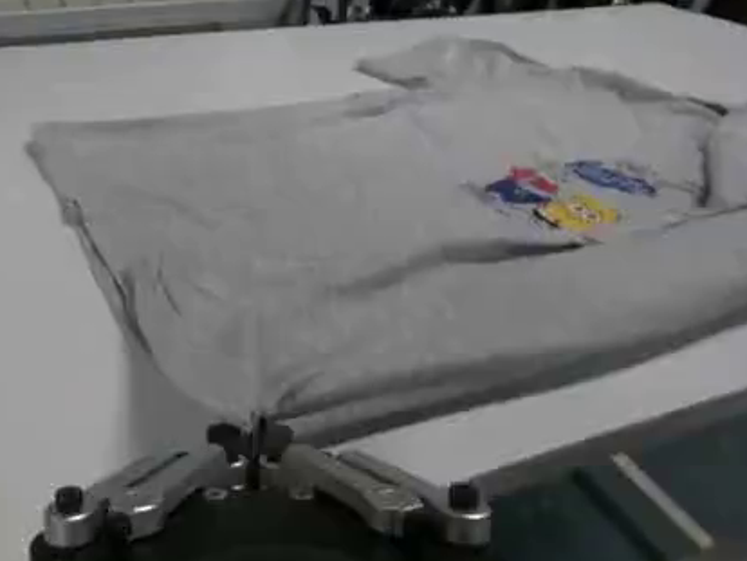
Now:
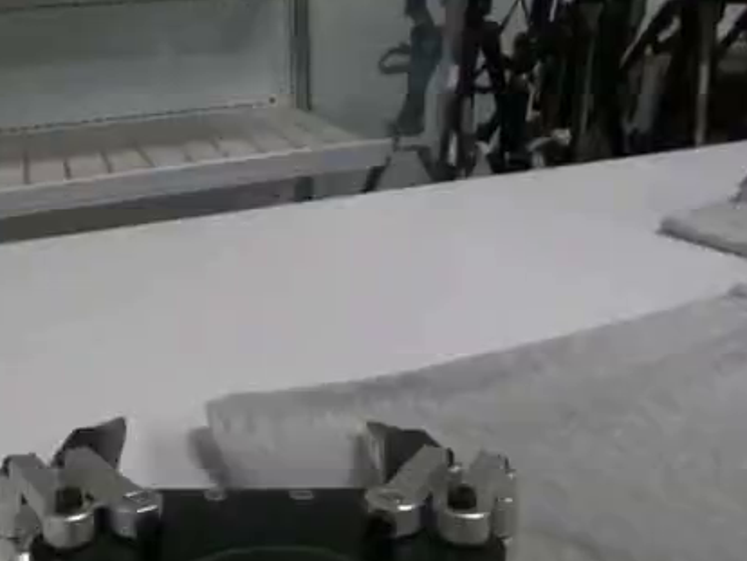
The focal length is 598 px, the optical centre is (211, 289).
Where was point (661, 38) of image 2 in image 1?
out of view
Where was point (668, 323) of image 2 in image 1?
[320, 112]
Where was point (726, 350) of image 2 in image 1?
[335, 124]
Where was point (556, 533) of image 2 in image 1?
[187, 180]
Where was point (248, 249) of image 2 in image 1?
[100, 63]
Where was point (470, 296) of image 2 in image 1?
[222, 95]
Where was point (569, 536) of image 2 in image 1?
[191, 181]
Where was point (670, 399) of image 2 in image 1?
[285, 141]
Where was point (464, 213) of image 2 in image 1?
[258, 50]
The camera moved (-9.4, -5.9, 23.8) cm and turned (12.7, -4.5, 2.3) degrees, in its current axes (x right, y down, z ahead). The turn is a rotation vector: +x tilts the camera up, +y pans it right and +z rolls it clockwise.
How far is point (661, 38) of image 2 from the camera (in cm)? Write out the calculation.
In image 1: out of view, so can't triangulate
Depth ≈ 126.7 cm
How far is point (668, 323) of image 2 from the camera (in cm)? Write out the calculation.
In image 1: (320, 112)
Lens distortion: small
With the camera's turn undone = (320, 112) rotated by (-12.7, 4.5, -2.3) degrees = (360, 243)
Parallax in x = 360 − 668 = -308 px
Pixels from centre = 360 − 211 = 149 px
Depth = (focal length × move right − pixels from centre × move ahead) / parallax = (598 × (-9.4) − 149 × 23.8) / (-308) = (-5621.2 − 3546.2) / (-308) = -9167.4 / (-308) = 29.8 cm
